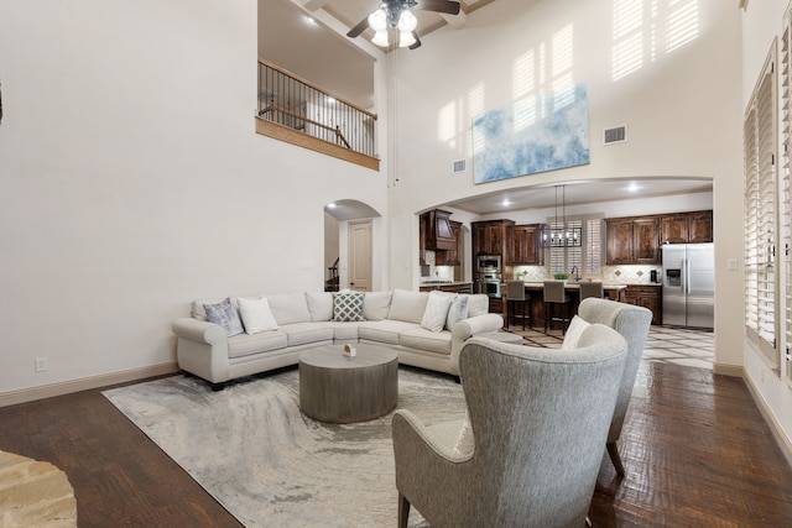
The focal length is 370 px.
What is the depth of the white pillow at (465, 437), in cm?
125.2
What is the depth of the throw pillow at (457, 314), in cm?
417.2
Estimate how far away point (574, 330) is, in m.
1.865
